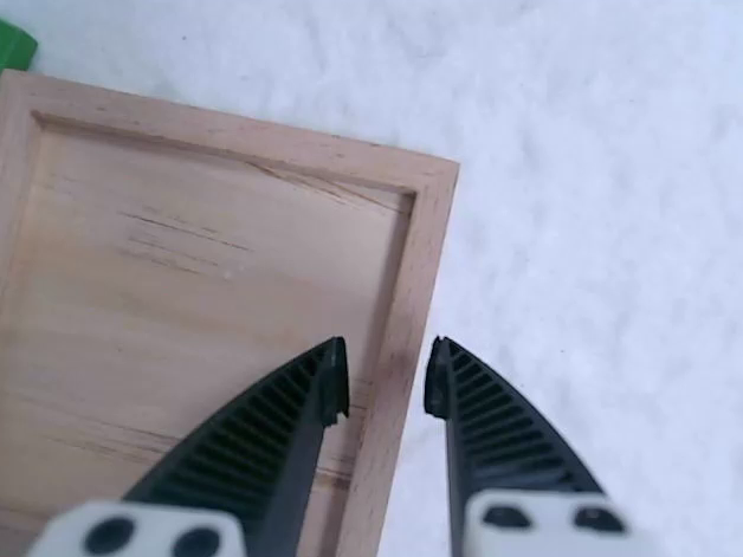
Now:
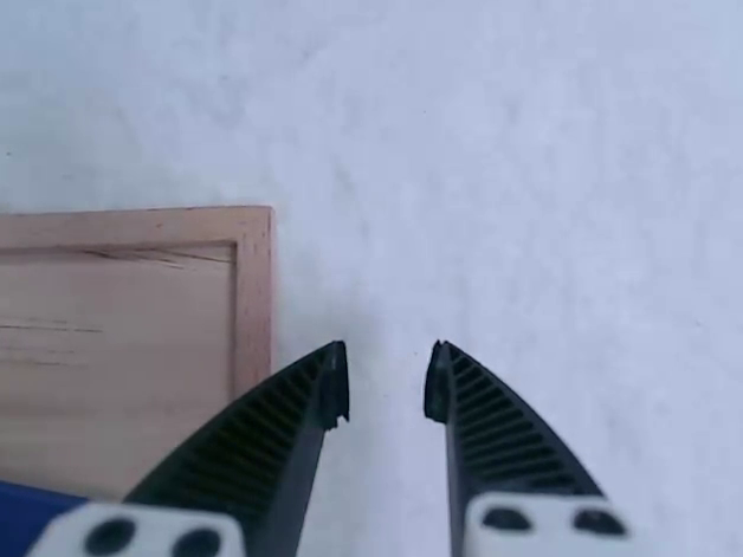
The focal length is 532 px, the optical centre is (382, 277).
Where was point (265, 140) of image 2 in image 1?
[459, 91]
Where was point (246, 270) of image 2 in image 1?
[415, 223]
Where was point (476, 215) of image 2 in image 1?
[656, 222]
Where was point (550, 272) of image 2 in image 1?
[716, 299]
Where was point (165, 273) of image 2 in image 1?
[329, 206]
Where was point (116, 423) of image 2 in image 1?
[245, 348]
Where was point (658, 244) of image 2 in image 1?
out of view
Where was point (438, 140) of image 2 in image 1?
[637, 134]
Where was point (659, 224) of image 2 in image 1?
out of view
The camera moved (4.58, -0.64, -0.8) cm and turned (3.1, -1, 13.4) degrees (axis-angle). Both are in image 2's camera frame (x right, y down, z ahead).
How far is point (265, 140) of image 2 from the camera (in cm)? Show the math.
In image 1: (459, 91)
Lens distortion: small
Without the rotation = (459, 91) rotated by (-3.1, 1, -13.4) degrees = (426, 109)
Disparity in x = 426 - 265 = 161 px
Pixels from centre = 426 - 382 = 44 px
Depth = (focal length * move right - pixels from centre * move ahead) / disparity = (532 * 4.58 - 44 * (-0.8)) / 161 = (2436.56 - (-35.2)) / 161 = 2471.76 / 161 = 15.4 cm
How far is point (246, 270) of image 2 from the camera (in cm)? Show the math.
In image 1: (415, 223)
Lens distortion: small
Without the rotation = (415, 223) rotated by (-3.1, 1, -13.4) degrees = (414, 244)
Disparity in x = 414 - 246 = 168 px
Pixels from centre = 414 - 382 = 32 px
Depth = (focal length * move right - pixels from centre * move ahead) / disparity = (532 * 4.58 - 32 * (-0.8)) / 168 = (2436.56 - (-25.6)) / 168 = 2462.16 / 168 = 14.7 cm
